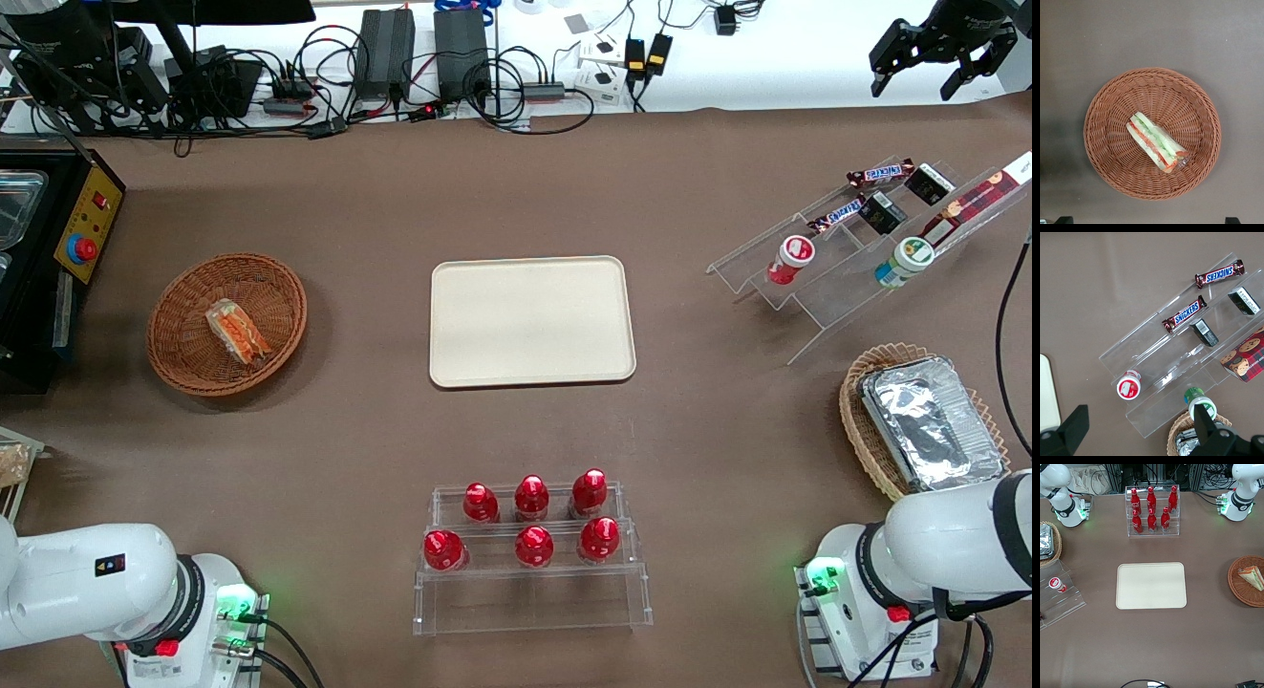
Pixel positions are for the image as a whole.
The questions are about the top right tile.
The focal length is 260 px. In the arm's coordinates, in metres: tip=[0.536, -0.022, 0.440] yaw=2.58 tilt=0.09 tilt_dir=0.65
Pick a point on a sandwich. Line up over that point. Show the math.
Sandwich: pixel (1157, 142)
Where the gripper would land: (1169, 115)
Gap right in the picture ≈ -0.022 m
Gap up in the picture ≈ -0.041 m
Picture right, in the arm's axes = (cos(yaw), sin(yaw)) = (cos(2.58), sin(2.58)) = (-0.846, 0.533)
Picture up, in the arm's axes = (-sin(yaw), cos(yaw)) = (-0.533, -0.846)
Move = gap right · picture right + gap up · picture up = -0.022 · (-0.846, 0.533) + (-0.041) · (-0.533, -0.846) = (0.040, 0.023) m
Target = tip + move = (0.536, -0.022) + (0.040, 0.023) = (0.576, 0.001) m
Length of the move = √(0.040² + 0.023²) = 0.046 m
Lined up already (within 0.02 m)? 0.046 ≥ 0.02, so no
